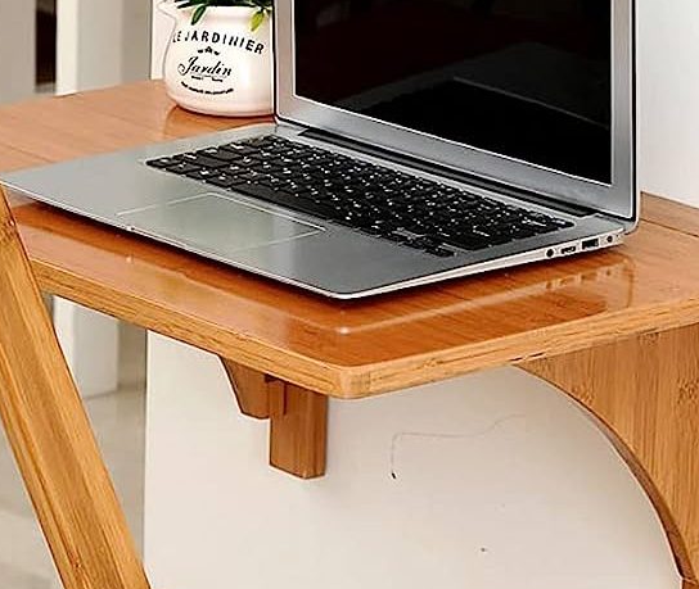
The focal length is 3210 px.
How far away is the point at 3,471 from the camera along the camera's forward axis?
3.55 metres

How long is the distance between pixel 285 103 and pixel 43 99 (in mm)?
225

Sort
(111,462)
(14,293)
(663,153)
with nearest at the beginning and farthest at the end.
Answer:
(14,293) < (663,153) < (111,462)

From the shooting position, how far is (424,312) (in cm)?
163

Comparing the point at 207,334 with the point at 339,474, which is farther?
the point at 339,474

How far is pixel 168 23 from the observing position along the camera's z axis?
239 centimetres

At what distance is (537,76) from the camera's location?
72.3 inches

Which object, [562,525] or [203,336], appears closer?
[203,336]

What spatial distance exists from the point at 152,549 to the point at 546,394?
1.82ft

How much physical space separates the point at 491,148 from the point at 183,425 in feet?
2.19

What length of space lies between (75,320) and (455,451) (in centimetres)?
166

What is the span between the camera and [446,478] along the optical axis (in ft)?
7.36

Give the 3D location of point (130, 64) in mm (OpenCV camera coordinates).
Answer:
(-280, -294, 4087)

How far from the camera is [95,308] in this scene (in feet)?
5.56

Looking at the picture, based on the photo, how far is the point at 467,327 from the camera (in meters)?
1.60

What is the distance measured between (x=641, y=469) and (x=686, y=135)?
0.21 meters

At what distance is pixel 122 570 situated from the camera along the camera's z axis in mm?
1504

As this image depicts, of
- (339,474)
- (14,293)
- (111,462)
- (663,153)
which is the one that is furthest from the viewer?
(111,462)

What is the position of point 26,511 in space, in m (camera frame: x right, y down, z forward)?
(-0.35, 0.23, 3.43)

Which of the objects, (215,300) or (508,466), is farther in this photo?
(508,466)

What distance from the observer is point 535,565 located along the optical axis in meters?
2.17

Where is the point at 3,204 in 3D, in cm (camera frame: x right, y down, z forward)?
(-15, -4, 142)

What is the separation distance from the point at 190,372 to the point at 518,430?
0.39 m
